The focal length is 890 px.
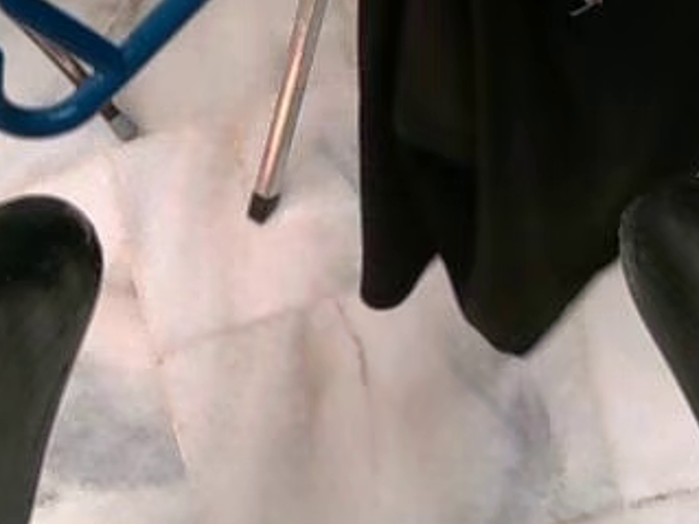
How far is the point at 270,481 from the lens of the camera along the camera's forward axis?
76.6 centimetres

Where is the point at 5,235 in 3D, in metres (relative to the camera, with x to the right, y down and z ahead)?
(-0.033, -0.002, 0.084)

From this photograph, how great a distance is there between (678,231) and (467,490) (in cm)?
68.4

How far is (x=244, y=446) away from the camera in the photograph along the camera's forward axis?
77.9 centimetres

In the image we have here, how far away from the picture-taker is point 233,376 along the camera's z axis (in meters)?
0.802

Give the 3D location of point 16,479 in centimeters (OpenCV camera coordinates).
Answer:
(-2.9, 1.9, 7.6)

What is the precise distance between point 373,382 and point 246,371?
116 mm

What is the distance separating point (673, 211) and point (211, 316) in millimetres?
749

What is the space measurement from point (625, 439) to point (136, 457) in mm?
421

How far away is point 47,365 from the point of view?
0.277 ft

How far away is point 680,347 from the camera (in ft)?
0.324

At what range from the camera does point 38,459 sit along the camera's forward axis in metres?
0.084

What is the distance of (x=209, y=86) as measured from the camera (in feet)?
2.966

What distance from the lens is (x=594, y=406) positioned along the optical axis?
0.758 metres

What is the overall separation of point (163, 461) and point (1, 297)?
74.3cm

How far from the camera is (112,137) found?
903 mm

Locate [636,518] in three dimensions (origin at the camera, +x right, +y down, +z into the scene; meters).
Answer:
(0.230, 0.206, 0.726)

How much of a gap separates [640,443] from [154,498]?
1.363 ft
